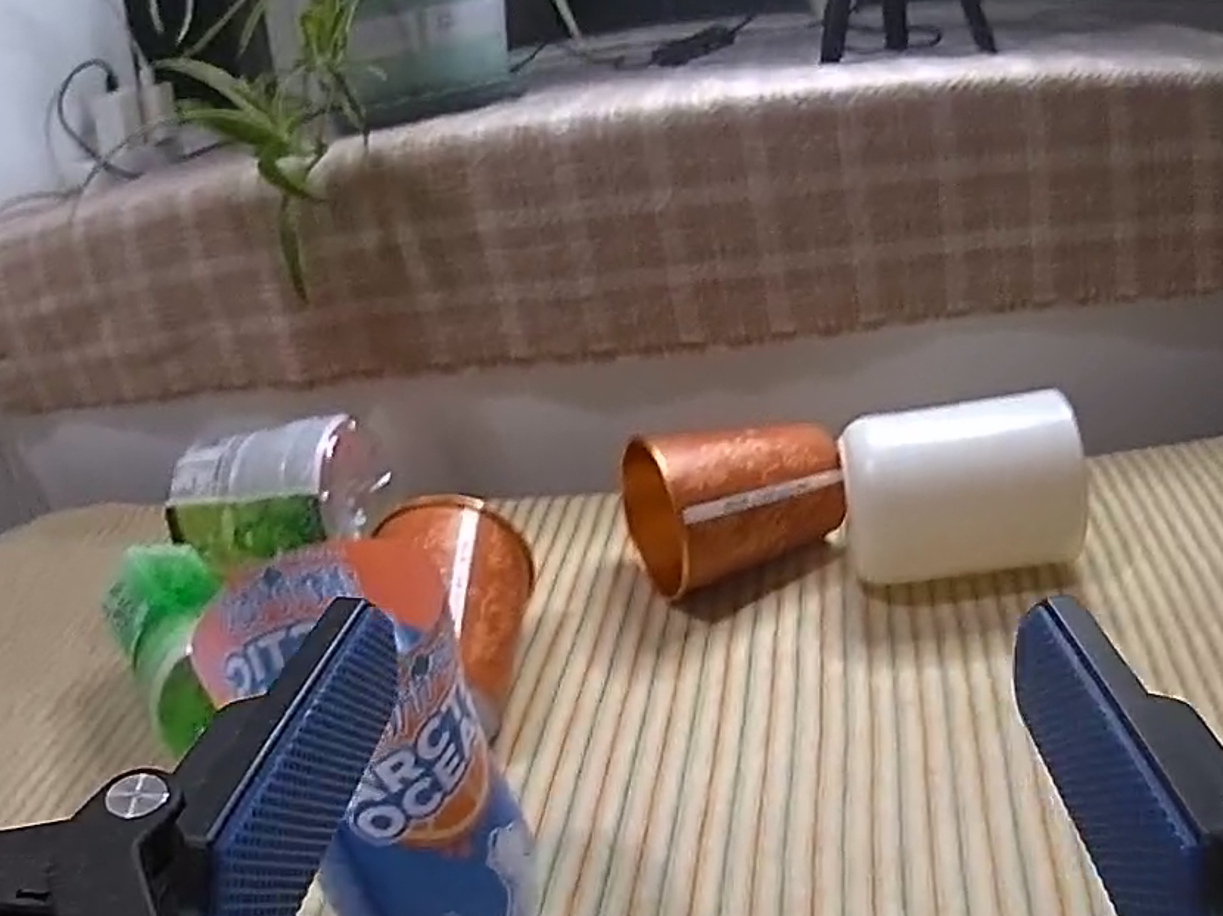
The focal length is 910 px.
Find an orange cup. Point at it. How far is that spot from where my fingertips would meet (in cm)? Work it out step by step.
Where the fingertips would meet: at (714, 611), depth ~ 12.9 cm
Orange cup: at (727, 502), depth ~ 36.4 cm
Ahead = object depth - fingertip depth = 36.4 - 12.9 = 23.5 cm
Right of the fingertips ~ 0.7 cm
Down from the fingertips ~ 2.1 cm
Total distance = sqrt(ahead**2 + right**2 + down**2) = sqrt(23.5**2 + 0.7**2 + 2.1**2) = 23.6 cm
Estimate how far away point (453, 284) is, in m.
0.48
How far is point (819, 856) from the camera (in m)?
0.25
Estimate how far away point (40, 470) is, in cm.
56.3
